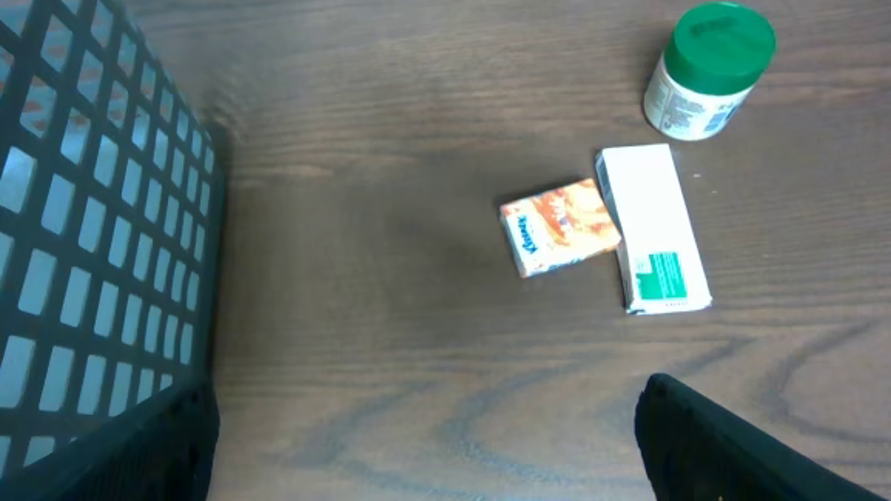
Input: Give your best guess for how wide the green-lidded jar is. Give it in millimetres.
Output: 65
